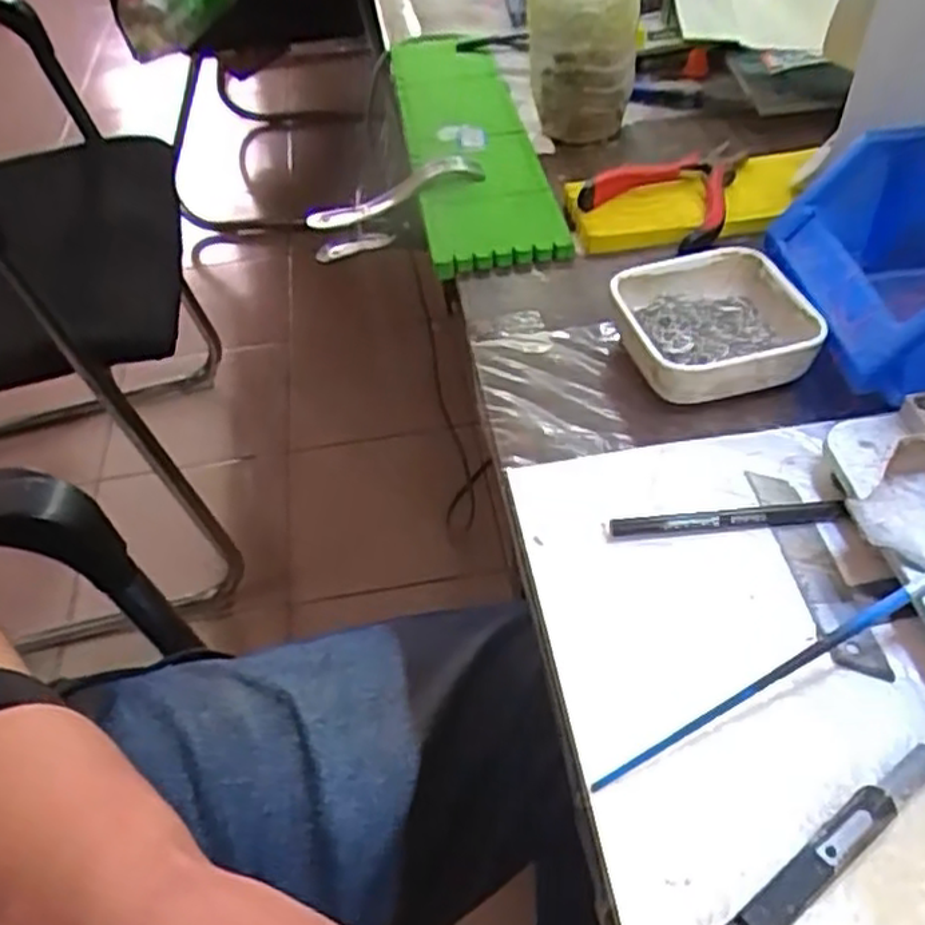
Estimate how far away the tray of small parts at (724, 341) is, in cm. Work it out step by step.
Edge pixels: (625, 350), (817, 309)
Real size ≈ 9.4 cm
Apparent size = √((817 - 625)² + (350 - 309)²) = 196 px
Focal length ≈ 850 px
Depth = focal length × real size / apparent size = 850 × 9.4 / 196 = 40.8 cm
